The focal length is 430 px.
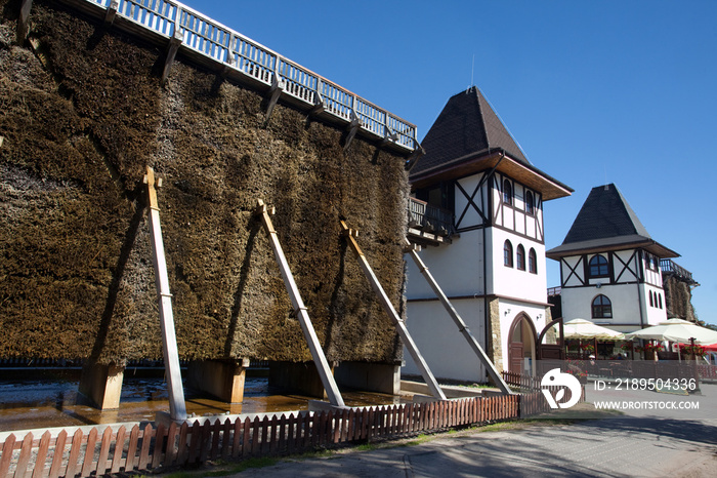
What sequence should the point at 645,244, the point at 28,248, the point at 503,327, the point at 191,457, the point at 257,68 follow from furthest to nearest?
1. the point at 645,244
2. the point at 503,327
3. the point at 257,68
4. the point at 28,248
5. the point at 191,457

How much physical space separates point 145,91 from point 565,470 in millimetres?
11911

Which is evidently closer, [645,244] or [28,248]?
[28,248]

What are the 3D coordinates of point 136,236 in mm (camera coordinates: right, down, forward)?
(-5166, -60, 9922)

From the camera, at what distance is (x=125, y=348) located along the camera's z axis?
9469 mm

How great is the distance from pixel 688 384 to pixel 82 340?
2702 centimetres

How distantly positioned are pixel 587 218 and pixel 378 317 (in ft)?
99.1

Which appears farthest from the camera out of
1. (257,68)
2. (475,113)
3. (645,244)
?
(645,244)

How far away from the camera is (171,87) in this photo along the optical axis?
10930 millimetres

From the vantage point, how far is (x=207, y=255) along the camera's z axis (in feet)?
36.1

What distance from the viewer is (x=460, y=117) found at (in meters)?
24.6

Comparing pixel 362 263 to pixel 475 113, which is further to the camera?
pixel 475 113

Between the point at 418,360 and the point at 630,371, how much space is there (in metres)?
21.1

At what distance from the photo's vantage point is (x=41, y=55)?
9.13 metres

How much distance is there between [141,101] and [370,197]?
306 inches

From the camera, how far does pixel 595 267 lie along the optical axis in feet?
115

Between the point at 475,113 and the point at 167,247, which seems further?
the point at 475,113

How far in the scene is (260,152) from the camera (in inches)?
491

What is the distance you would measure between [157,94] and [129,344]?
6050 mm

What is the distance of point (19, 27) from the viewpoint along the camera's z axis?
28.7 feet

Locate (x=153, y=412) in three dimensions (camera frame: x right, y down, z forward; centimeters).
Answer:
(-489, 414, 1015)

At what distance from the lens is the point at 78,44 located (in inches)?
376

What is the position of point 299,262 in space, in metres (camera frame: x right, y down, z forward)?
(-1.78, 0.70, 12.90)
